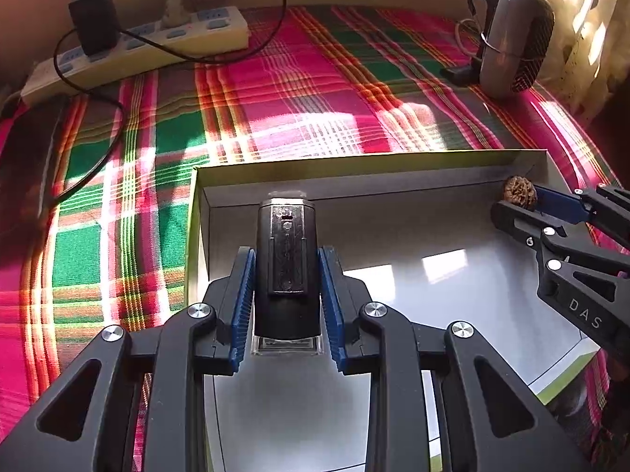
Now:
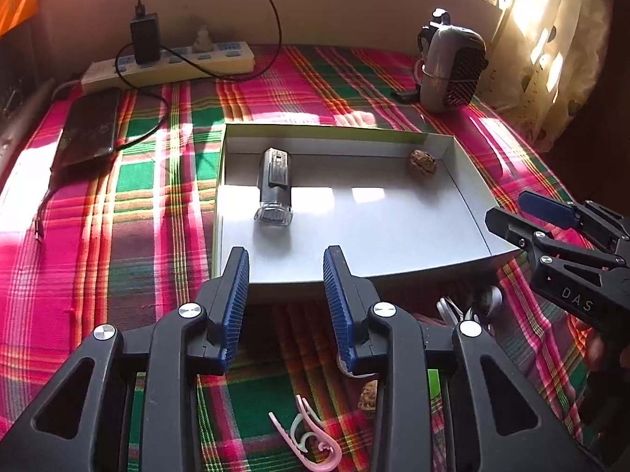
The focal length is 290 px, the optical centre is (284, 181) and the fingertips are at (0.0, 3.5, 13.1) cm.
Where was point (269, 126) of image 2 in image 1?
[269, 164]
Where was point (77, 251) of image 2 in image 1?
[26, 377]
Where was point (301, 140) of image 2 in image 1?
[326, 180]
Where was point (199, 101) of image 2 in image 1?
[169, 104]
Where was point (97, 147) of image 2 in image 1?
[25, 207]
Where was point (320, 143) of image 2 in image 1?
[359, 182]
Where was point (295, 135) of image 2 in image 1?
[315, 174]
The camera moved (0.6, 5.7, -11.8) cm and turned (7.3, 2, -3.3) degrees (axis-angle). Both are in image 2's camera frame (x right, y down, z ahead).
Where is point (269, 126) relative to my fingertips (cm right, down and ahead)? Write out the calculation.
Same point in image 1: (269, 164)
Lens distortion: small
With the camera's turn undone = (269, 164) rotated by (-7.3, -2, 3.3) degrees = (259, 200)
Shift in y = 200 - 126 = 74 px
Pixels from centre = 200 - 181 = 19 px
Depth = (focal length · move down - pixels from centre · move ahead) / shift = (290 · 5.7 - 19 · (-11.8)) / 74 = (1653 - (-224.2)) / 74 = 1877.2 / 74 = 25.4 cm
Right of the camera = (x - centre x) · depth / focal length = (269 - 284) · 25.4 / 290 = -1.3 cm
Down from the camera = (y - centre y) · depth / focal length = (126 - 181) · 25.4 / 290 = -4.8 cm
From the fingertips = (right, down, depth) - fingertips = (-1.3, -4.8, 25.4) - (0.0, 3.5, 13.1) = (-1.3, -8.3, 12.3) cm
Would the fingertips close on that exact spot? no
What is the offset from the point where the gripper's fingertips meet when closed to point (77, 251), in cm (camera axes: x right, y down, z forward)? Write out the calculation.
Same point in image 1: (26, 377)
Lens distortion: too large to triangulate
Estimated depth ≈ 18.1 cm
Right of the camera ≈ -16.3 cm
Down from the camera ≈ 5.6 cm
From the fingertips = (right, down, depth) - fingertips = (-16.3, 5.6, 18.1) - (0.0, 3.5, 13.1) = (-16.3, 2.1, 5.0) cm
Would the fingertips close on that exact spot? no
